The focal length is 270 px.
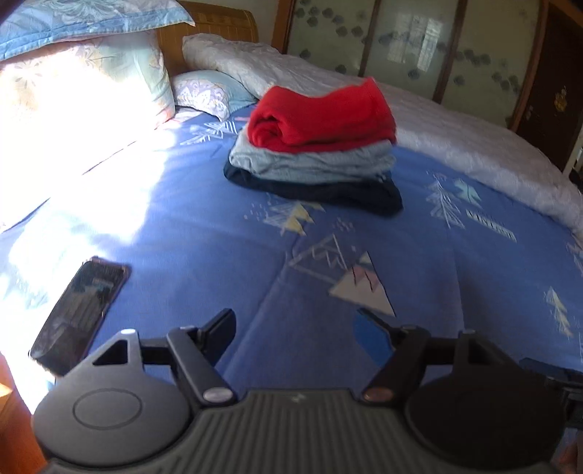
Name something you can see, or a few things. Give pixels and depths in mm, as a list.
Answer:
- grey garment (313, 163): 451 mm
- dark phone (78, 314): 239 mm
- blue patterned bedsheet (182, 219): 399 mm
- rolled white quilt (437, 128): 845 mm
- wooden headboard (227, 22): 1030 mm

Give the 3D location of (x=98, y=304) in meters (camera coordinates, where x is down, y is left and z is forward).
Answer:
(0.064, 0.240, 0.258)

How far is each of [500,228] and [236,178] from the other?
64.3 cm

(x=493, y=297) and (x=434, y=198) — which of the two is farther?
(x=434, y=198)

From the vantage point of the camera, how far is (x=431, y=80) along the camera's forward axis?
1.588 m

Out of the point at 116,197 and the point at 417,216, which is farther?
the point at 417,216

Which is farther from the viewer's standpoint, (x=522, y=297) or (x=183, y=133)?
(x=183, y=133)

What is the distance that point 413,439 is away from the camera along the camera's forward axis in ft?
0.142

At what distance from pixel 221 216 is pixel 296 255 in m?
0.138

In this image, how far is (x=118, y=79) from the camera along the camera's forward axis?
46.3 centimetres

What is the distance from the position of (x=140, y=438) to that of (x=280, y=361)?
0.760 feet

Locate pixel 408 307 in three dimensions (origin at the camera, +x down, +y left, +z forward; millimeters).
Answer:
(76, -148, 339)

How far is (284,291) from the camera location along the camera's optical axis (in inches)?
13.00

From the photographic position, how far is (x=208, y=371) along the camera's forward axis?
0.231ft

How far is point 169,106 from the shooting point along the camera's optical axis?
2.231ft

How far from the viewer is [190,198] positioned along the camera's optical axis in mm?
440

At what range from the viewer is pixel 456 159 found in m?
0.734

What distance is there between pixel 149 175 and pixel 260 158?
0.237 metres
